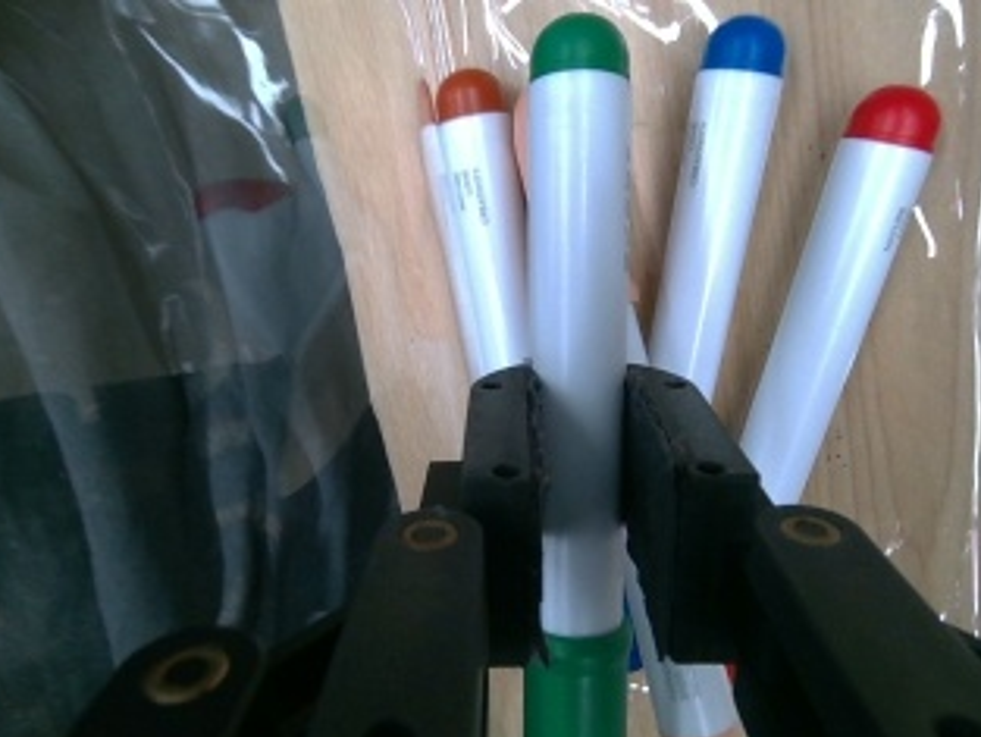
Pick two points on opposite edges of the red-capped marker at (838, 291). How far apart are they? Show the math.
Physical size: about 1.4 cm
Edges: (797, 275), (876, 306)
Size in pixels = sqrt((876 - 797)^2 + (306 - 275)^2) = 85 px
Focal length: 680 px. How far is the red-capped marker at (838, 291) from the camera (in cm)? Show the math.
Distance = focal length * physical size / size in pixels = 680 * 1.4 / 85 = 11.2 cm
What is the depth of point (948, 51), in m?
0.117
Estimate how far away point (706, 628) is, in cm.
7.8
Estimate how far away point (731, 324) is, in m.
0.140
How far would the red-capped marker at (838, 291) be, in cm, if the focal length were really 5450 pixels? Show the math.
Distance = focal length * physical size / size in pixels = 5450 * 1.4 / 85 = 89.8 cm
